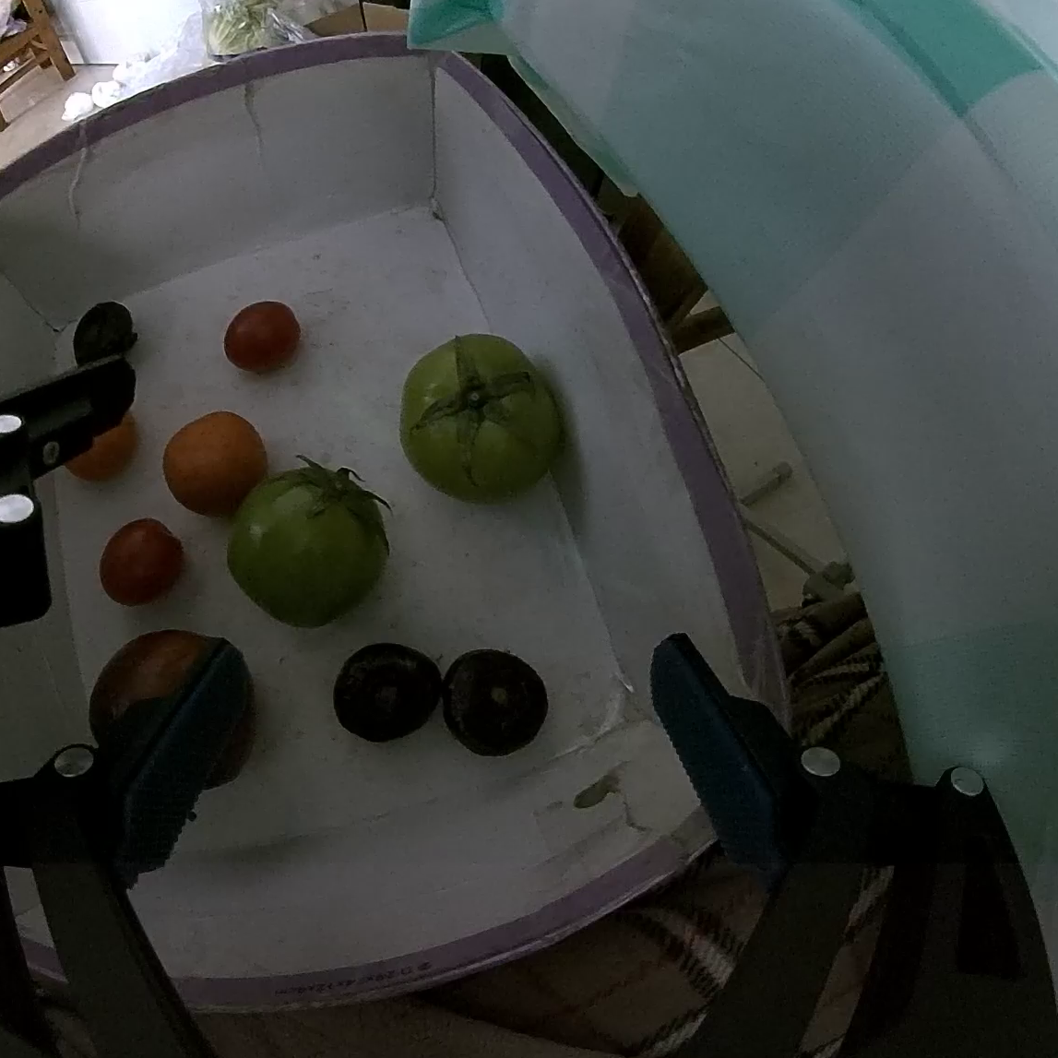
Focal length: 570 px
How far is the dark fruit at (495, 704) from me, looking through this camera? 194 millimeters
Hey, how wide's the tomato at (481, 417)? 57 millimeters
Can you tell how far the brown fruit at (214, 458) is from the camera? 211 millimeters
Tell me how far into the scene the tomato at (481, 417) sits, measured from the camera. 197 millimeters
